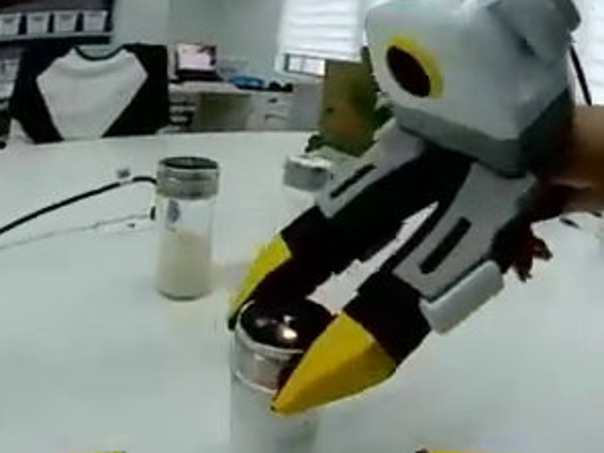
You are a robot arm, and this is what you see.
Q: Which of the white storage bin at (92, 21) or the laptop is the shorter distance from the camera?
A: laptop
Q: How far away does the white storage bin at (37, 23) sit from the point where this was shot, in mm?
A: 3554
